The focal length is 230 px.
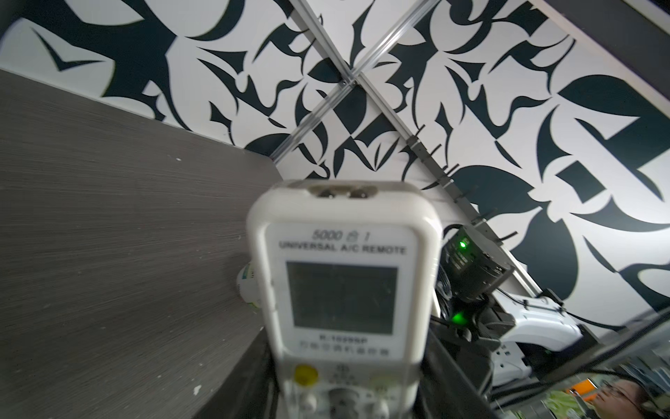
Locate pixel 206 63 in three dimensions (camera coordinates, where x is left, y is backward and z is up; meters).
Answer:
(0.321, -0.546, 0.300)

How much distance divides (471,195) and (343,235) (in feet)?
2.494

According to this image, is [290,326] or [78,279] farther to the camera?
[78,279]

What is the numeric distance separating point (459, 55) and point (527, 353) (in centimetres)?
76.8

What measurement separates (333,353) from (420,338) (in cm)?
2.5

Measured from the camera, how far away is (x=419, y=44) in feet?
2.632

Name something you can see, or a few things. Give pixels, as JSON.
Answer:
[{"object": "remote control", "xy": [342, 290]}]

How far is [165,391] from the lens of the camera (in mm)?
280

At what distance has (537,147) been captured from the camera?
2.165ft

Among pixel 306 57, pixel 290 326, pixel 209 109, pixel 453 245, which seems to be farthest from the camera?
pixel 306 57

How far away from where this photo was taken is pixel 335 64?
2.457 ft

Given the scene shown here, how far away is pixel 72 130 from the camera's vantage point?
375 millimetres

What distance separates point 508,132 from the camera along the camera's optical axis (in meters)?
0.688

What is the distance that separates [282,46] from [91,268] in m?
0.596

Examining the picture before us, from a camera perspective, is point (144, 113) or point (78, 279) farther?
point (144, 113)

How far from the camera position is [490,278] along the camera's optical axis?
0.720 ft

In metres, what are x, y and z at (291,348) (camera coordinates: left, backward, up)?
(0.015, -0.069, -0.041)

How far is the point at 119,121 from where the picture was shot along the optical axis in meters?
0.458
